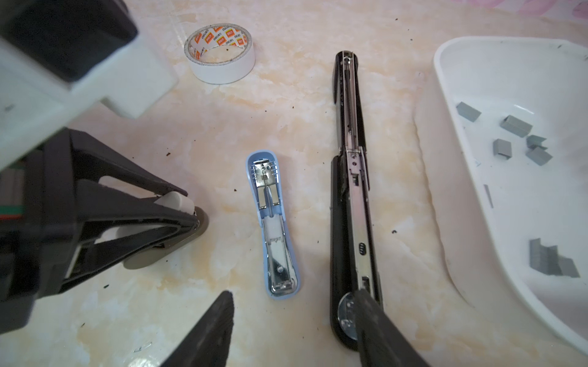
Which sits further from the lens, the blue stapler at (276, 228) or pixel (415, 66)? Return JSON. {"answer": "pixel (415, 66)"}
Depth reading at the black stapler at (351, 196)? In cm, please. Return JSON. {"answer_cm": 17.0}
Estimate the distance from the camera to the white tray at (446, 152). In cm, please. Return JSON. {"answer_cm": 16.7}
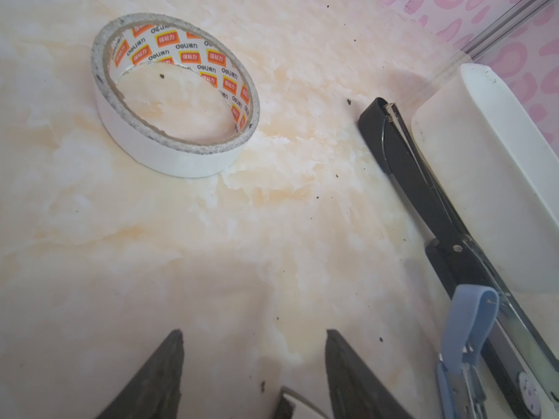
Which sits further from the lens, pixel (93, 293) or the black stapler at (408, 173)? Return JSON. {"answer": "black stapler at (408, 173)"}
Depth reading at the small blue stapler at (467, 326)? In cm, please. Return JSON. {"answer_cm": 17.2}
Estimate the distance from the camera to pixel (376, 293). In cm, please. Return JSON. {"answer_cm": 18.2}
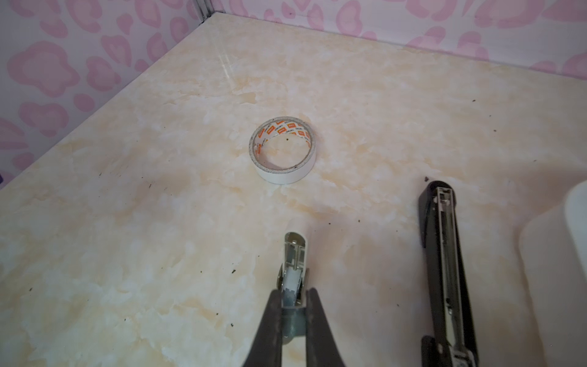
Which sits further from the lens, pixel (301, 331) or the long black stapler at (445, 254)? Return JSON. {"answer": "long black stapler at (445, 254)"}
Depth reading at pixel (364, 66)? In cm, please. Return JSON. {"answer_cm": 36.4}
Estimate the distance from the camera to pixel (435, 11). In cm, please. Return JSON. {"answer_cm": 34.9}
